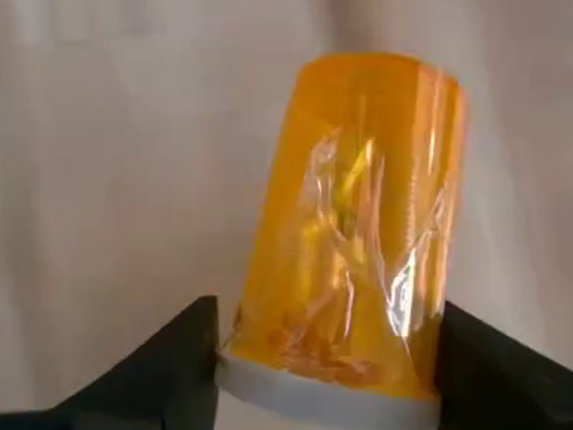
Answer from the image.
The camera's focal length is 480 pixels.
> Going by depth from the camera, is pixel 67,331 the nearer one relative to pixel 250,267?
no
> Where along the depth axis is pixel 97,365, counting from the camera (mm)?
128 mm
> Guess how far pixel 64,174 is from the lens. Measure in mm.
133 mm
> For this image, determine the depth of pixel 445,203. Measure in mm.
91 mm
